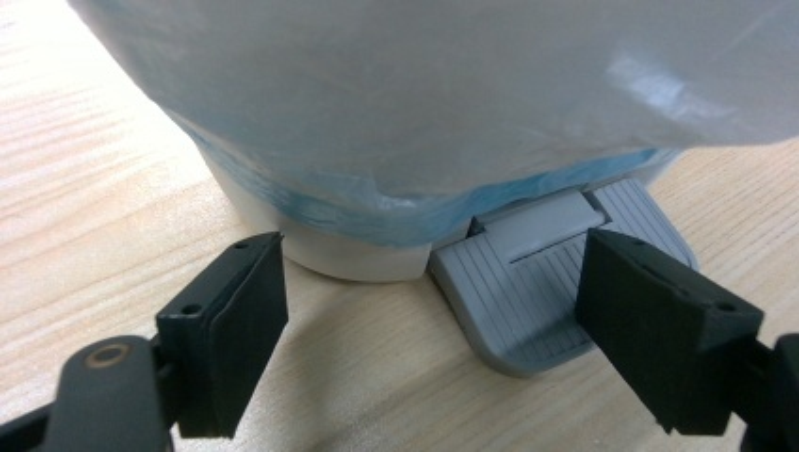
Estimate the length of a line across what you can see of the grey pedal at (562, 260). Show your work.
True size ≈ 6.7 cm
Edges: (465, 334), (649, 196)
Apparent size = sqrt((649 - 465)^2 + (334 - 196)^2) = 230 px
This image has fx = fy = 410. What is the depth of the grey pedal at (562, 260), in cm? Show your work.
Distance from the camera = focal length * true size / apparent size = 410 * 6.7 / 230 = 11.9 cm
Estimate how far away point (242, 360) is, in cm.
7.1
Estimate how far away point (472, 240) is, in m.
0.113
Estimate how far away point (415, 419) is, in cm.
10.2
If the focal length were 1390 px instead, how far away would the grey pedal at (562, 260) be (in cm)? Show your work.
Distance from the camera = focal length * true size / apparent size = 1390 * 6.7 / 230 = 40.5 cm
